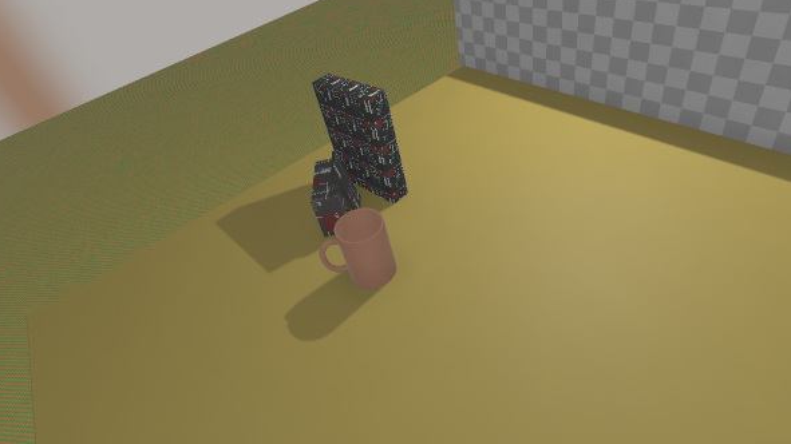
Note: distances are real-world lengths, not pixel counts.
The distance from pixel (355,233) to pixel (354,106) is 22 centimeters.
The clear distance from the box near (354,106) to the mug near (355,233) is 13 centimeters.
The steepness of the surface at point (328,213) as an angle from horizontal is 90 degrees.
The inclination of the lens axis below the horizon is 41 degrees.
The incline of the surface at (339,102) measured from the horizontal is 90 degrees.
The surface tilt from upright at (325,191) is 90 degrees.
